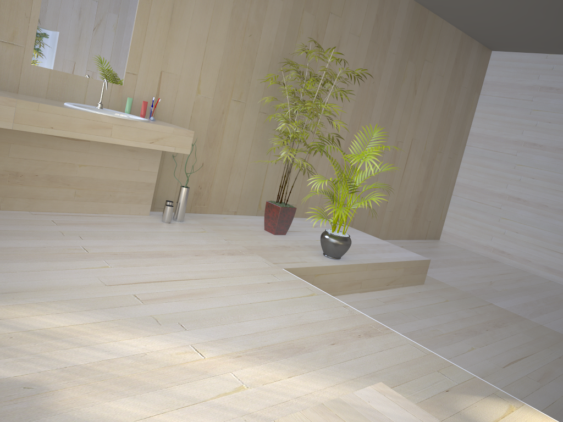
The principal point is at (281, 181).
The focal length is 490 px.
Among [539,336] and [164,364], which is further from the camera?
[539,336]

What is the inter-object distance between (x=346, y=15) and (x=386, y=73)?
1.01m

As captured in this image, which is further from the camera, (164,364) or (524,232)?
(524,232)

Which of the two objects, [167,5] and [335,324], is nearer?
[335,324]

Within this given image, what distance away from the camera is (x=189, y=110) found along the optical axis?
415cm

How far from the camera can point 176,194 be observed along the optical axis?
4.27m

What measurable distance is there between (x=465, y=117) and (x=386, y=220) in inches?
85.0

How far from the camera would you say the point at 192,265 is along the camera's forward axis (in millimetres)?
3031

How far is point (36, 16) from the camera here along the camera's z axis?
3208 millimetres

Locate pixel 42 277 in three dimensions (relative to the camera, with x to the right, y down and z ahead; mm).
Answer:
(-1156, 464, 2350)

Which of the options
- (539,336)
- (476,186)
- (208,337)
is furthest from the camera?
(476,186)

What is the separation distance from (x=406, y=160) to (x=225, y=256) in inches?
154

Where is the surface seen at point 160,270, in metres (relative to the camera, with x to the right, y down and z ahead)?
(-0.70, 0.51, 2.82)

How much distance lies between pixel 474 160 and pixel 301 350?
6.08 metres

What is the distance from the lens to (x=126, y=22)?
362cm

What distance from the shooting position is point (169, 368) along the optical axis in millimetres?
1821

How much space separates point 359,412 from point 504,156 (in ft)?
21.1

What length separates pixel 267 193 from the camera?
5.00 meters

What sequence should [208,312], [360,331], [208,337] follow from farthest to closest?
[360,331] → [208,312] → [208,337]

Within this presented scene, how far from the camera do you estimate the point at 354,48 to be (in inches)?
210

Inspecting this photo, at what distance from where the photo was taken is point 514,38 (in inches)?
254

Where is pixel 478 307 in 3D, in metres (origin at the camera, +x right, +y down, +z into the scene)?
(1.82, 1.17, 4.49)

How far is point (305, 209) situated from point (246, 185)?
95 centimetres
